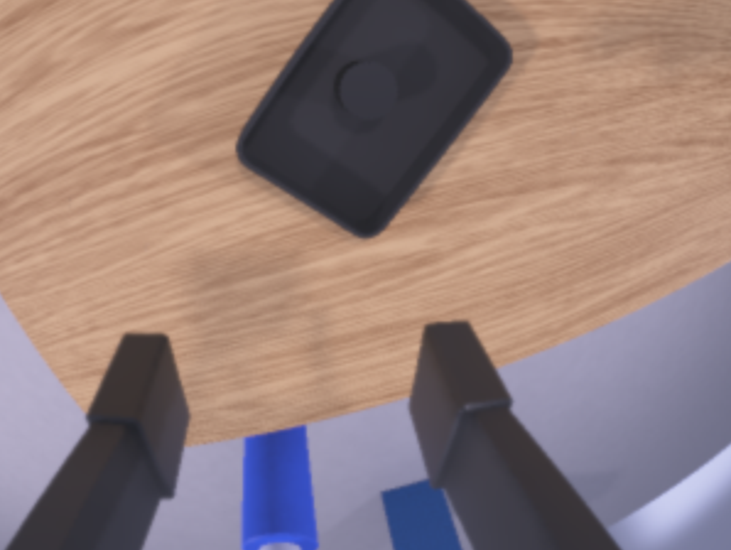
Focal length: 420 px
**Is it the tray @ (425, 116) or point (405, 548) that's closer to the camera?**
tray @ (425, 116)

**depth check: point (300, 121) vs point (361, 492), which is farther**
point (361, 492)

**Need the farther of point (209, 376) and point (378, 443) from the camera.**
point (378, 443)

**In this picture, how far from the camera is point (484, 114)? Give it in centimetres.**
22.4

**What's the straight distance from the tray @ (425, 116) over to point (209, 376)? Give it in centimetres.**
22.4

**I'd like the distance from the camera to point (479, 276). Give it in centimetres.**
28.0

